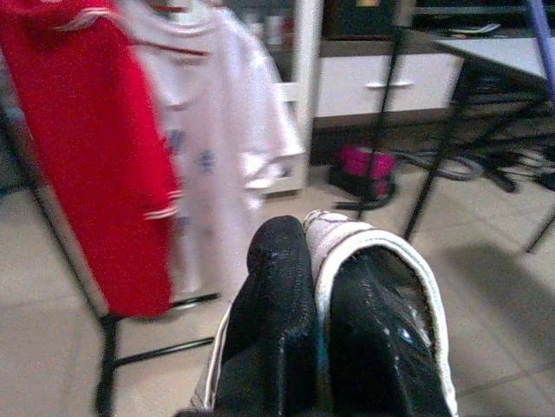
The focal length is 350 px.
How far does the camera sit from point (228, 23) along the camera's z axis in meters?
0.464

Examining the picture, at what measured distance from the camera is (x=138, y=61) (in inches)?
16.42

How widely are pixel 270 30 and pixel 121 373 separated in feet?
3.183

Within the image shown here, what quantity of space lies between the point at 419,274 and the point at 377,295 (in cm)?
1.5

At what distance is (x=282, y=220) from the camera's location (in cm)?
8.8

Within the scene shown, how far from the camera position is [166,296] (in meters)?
0.786

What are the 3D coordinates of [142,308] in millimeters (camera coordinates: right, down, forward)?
(-312, 227, 807)

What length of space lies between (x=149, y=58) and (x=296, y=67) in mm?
599

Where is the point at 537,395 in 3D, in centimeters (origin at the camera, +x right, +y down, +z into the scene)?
(60.8, 43.6, 82.5)

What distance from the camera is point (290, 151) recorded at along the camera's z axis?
1.698ft

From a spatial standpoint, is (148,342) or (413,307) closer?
(413,307)

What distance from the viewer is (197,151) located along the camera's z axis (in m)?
0.594

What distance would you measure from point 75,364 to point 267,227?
3.120 ft

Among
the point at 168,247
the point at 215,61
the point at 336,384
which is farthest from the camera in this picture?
the point at 168,247

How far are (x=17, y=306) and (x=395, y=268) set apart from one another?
113.8cm

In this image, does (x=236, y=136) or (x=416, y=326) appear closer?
(x=416, y=326)

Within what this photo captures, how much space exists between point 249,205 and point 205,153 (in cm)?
11.2

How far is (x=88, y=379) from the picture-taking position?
80.7 centimetres

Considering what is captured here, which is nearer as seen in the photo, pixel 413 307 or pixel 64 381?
pixel 413 307

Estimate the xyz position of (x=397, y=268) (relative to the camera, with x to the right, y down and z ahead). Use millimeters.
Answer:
(25, 12, 73)

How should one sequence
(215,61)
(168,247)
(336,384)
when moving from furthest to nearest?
(168,247) → (215,61) → (336,384)

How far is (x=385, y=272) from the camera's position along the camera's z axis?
0.234 feet

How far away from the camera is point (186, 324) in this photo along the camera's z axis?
900 mm
